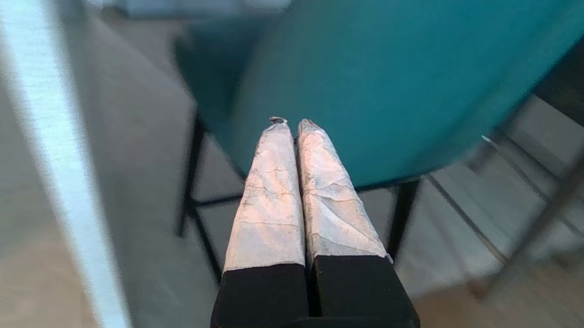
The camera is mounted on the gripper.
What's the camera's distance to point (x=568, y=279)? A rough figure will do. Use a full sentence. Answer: Relative to the camera, point (x=568, y=279) sits at a depth of 1217 mm.
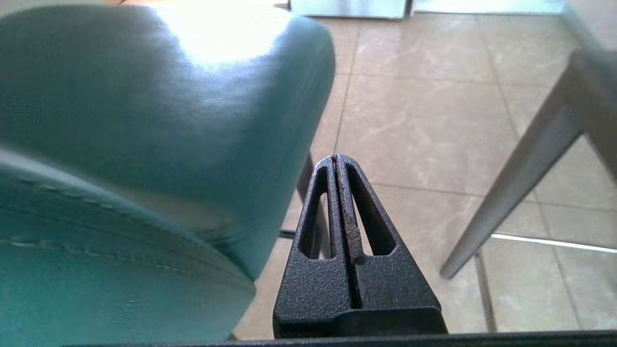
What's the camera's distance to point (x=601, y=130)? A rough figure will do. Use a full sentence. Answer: Relative to the camera, point (x=601, y=130) sits at a depth of 303 mm.
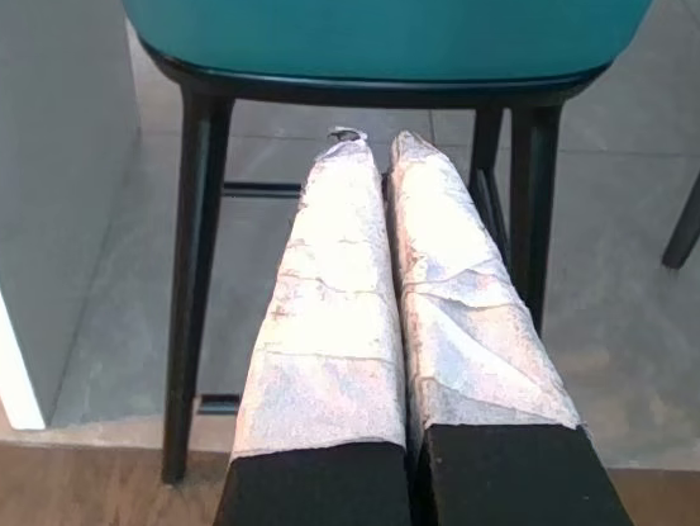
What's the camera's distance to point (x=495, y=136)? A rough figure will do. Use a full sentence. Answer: Relative to the camera, point (x=495, y=136) sits at a depth of 1069 mm.
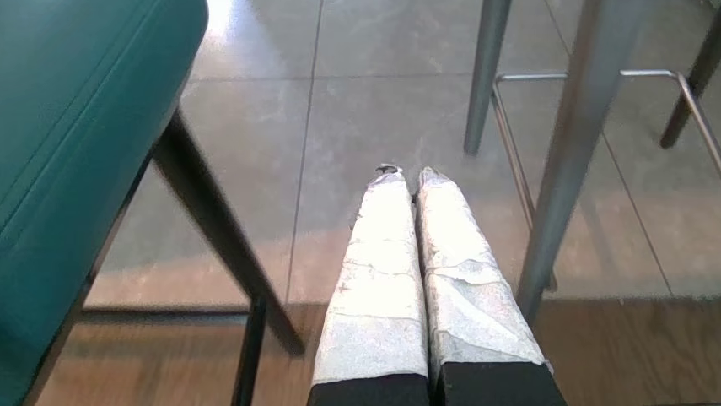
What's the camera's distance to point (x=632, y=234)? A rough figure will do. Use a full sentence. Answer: Relative to the camera, point (x=632, y=234) sits at a depth of 954 mm.
